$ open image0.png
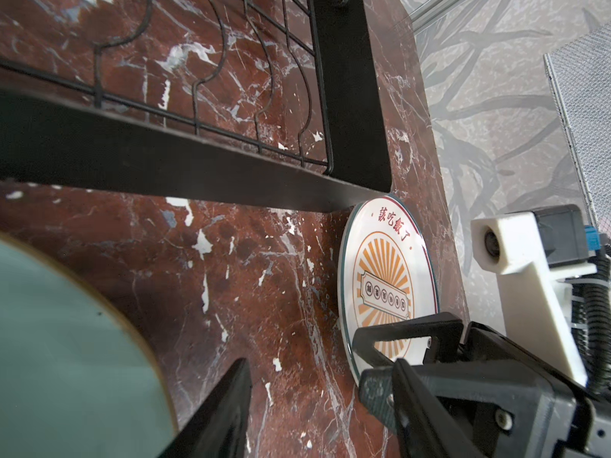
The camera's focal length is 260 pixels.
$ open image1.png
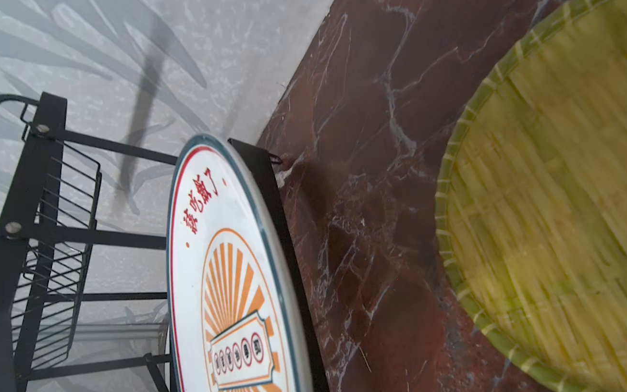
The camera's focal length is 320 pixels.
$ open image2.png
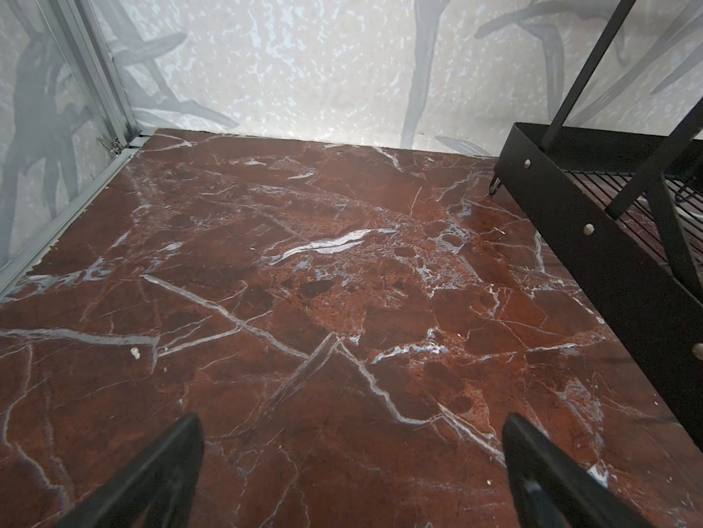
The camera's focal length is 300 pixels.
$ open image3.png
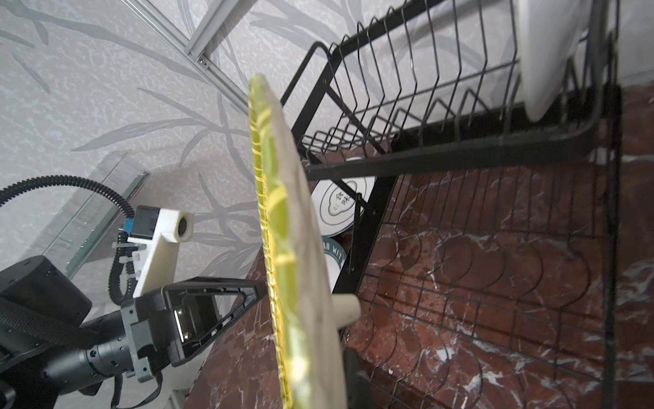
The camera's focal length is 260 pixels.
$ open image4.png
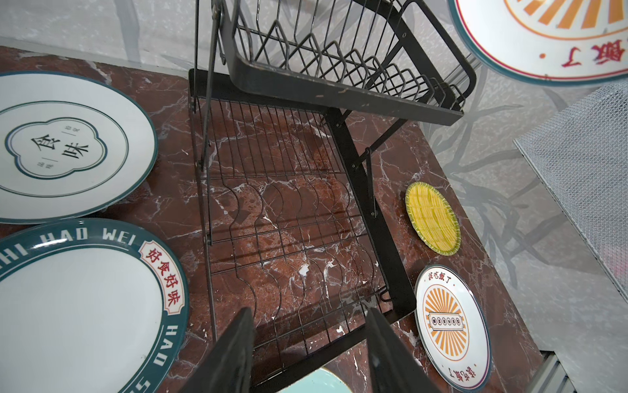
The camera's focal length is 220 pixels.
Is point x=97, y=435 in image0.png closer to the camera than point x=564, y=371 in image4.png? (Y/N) Y
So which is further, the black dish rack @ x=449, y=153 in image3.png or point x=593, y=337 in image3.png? Point x=593, y=337 in image3.png
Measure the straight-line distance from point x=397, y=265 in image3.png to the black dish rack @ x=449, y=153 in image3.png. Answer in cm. 30.0 cm
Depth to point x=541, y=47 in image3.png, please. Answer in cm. 10.2 cm
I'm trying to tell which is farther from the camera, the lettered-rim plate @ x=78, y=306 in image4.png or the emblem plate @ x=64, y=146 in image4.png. The emblem plate
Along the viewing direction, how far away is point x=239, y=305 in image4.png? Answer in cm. 29.3 cm
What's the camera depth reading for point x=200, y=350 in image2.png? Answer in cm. 19.0 cm
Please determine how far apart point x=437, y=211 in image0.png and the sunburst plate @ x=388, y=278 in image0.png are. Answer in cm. 26.2 cm
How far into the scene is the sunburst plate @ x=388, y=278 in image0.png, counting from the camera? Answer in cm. 27.1 cm
